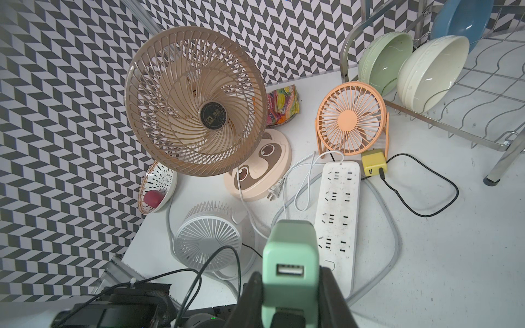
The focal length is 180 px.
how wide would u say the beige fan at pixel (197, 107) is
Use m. 0.245m
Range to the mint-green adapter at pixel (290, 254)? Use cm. 7.8cm
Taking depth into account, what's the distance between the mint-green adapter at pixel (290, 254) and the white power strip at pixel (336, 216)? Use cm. 29.3cm
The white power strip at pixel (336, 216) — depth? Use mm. 340mm
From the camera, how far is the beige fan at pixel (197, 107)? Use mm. 344mm
